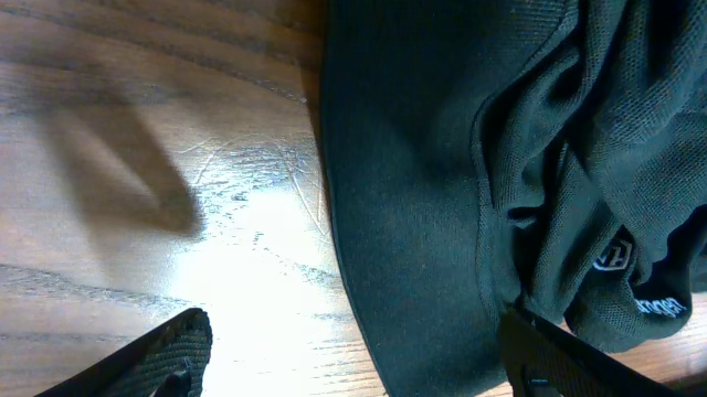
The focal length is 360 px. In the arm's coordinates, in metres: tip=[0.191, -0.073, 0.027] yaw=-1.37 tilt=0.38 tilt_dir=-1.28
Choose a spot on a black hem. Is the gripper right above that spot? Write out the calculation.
Black hem: at (442, 165)
Where the gripper would land: (311, 248)
Error right in the picture ≈ 0.042 m
Error up in the picture ≈ 0.031 m
Picture right, in the arm's axes = (cos(yaw), sin(yaw)) = (cos(-1.37), sin(-1.37)) = (0.199, -0.980)
Picture up, in the arm's axes = (-sin(yaw), cos(yaw)) = (0.980, 0.199)
Move = error right × picture right + error up × picture up = 0.042 × (0.199, -0.980) + 0.031 × (0.980, 0.199) = (0.039, -0.035) m
New position = tip + move = (0.191, -0.073) + (0.039, -0.035) = (0.230, -0.108) m
Distance to move = √(0.039² + (-0.035)²) = 0.052 m
Lined up (within 0.02 m)? 0.052 ≥ 0.02, so no
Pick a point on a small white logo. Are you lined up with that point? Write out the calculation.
Small white logo: at (613, 256)
Where the gripper would land: (311, 248)
Error right in the picture ≈ 0.105 m
Error up in the picture ≈ -0.004 m
Picture right, in the arm's axes = (cos(yaw), sin(yaw)) = (cos(-1.37), sin(-1.37)) = (0.199, -0.980)
Picture up, in the arm's axes = (-sin(yaw), cos(yaw)) = (0.980, 0.199)
Move = error right × picture right + error up × picture up = 0.105 × (0.199, -0.980) + (-0.004) × (0.980, 0.199) = (0.017, -0.104) m
New position = tip + move = (0.191, -0.073) + (0.017, -0.104) = (0.208, -0.177) m
Distance to move = √(0.017² + (-0.104)²) = 0.105 m
Lined up (within 0.02 m)? 0.105 ≥ 0.02, so no
